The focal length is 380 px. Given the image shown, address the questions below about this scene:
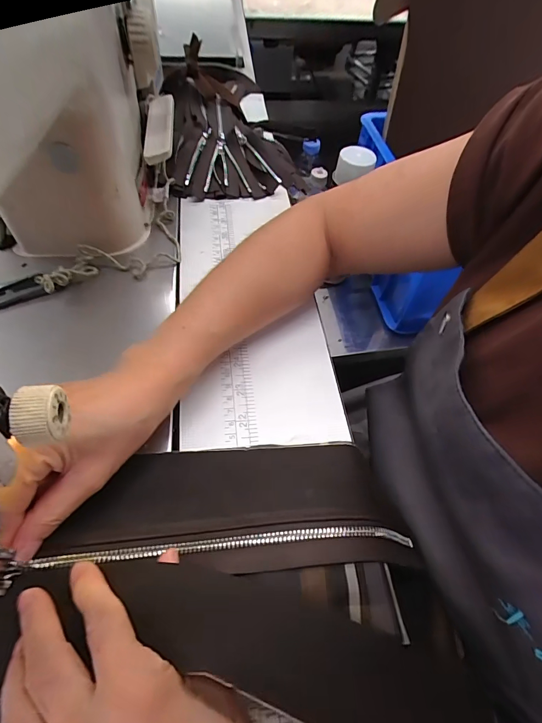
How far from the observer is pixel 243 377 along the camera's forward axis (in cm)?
28.8

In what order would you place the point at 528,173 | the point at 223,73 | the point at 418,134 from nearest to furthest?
the point at 528,173, the point at 223,73, the point at 418,134

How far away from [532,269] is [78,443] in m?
0.257

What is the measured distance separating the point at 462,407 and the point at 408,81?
704mm

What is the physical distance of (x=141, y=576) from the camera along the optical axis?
19.4cm

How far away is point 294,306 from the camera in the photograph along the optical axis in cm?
30.8

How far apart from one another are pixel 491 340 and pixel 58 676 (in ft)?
0.845

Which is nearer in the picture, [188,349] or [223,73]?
[188,349]

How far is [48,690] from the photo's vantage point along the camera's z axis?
150mm

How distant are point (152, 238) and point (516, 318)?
31.2 cm

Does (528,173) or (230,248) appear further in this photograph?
(230,248)

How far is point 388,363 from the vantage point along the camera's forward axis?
25.33 inches

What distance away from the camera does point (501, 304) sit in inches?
8.22

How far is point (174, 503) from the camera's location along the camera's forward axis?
0.737 ft

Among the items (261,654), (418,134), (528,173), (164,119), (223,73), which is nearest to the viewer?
(261,654)

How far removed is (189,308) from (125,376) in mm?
64

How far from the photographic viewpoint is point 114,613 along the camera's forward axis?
17.1 cm

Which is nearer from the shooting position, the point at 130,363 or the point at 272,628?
the point at 272,628

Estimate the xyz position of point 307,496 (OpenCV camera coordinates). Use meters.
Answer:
(0.022, 0.082, 0.229)

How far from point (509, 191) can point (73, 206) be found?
315 millimetres

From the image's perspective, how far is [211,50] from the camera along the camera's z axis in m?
0.690

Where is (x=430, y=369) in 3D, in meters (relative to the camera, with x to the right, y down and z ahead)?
(0.099, 0.005, 0.233)

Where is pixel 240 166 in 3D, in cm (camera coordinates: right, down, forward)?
(-3.5, -22.0, 42.4)
